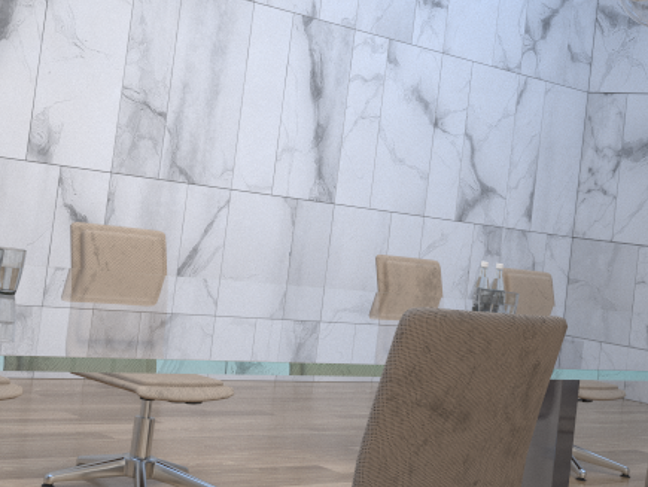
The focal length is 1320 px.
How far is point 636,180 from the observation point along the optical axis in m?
11.2

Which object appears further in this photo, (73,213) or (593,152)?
(593,152)

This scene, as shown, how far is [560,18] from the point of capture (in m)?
11.2

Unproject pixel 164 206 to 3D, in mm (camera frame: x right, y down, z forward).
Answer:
(-1000, -231, 8265)

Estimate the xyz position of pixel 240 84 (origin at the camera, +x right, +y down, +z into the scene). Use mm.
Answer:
(-545, -1045, 8623)

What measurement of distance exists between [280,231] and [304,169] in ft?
1.55

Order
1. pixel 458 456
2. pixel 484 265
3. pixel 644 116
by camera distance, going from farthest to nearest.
1. pixel 644 116
2. pixel 484 265
3. pixel 458 456

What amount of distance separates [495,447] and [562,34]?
355 inches

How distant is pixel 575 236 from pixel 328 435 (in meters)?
5.01

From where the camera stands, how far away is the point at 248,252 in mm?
8829

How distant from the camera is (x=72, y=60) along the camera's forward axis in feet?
25.0

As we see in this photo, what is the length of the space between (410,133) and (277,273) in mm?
1644

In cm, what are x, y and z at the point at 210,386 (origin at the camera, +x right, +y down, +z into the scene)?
(-44, 55, 511)

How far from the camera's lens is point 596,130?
11.5 meters

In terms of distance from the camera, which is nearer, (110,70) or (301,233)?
(110,70)

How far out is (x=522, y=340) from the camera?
2.56 metres

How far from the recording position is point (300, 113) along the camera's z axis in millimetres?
9057

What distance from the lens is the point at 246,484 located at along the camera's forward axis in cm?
558

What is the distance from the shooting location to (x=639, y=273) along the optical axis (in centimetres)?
1114

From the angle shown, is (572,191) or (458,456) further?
(572,191)

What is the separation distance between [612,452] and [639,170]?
147 inches

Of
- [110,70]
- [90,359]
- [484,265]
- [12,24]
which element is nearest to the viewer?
[90,359]

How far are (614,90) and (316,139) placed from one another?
133 inches
